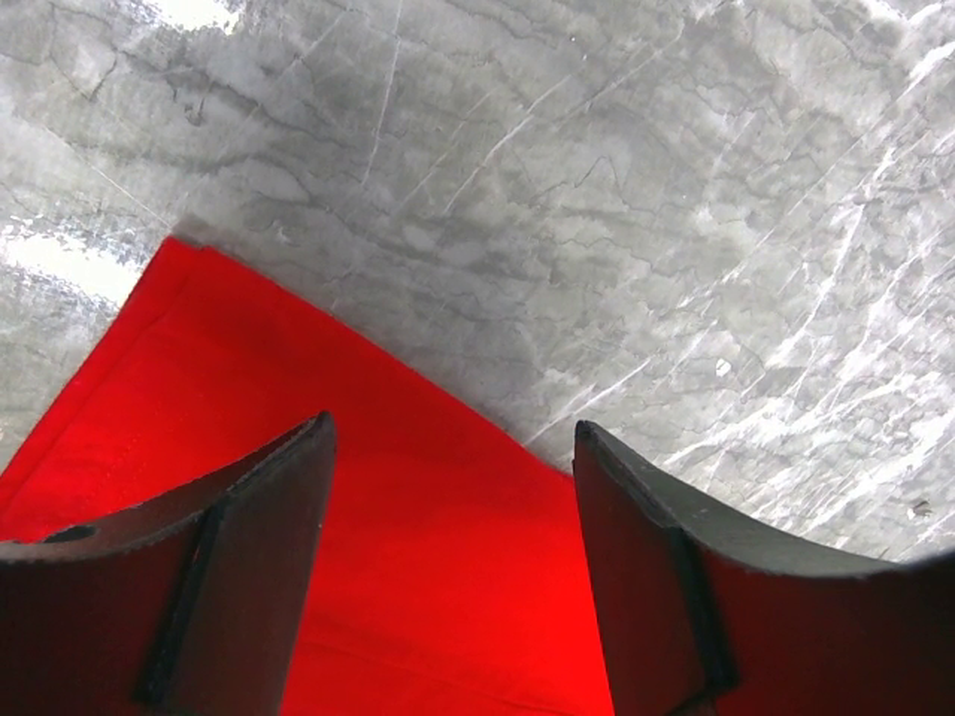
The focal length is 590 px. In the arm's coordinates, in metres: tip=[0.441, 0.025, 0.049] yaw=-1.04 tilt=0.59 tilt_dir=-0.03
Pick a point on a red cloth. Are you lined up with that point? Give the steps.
Red cloth: pixel (449, 607)
Where the gripper would land: (419, 379)
Offset right in the picture ≈ 0.009 m
Offset up in the picture ≈ -0.096 m
Picture right, in the arm's axes = (cos(yaw), sin(yaw)) = (cos(-1.04), sin(-1.04)) = (0.506, -0.862)
Picture up, in the arm's axes = (-sin(yaw), cos(yaw)) = (0.862, 0.506)
Move = offset right · picture right + offset up · picture up = 0.009 · (0.506, -0.862) + (-0.096) · (0.862, 0.506) = (-0.078, -0.056) m
Target = tip + move = (0.441, 0.025) + (-0.078, -0.056) = (0.363, -0.031) m
Distance to move = √((-0.078)² + (-0.056)²) = 0.096 m
Lined up (within 0.02 m)? 0.096 ≥ 0.02, so no
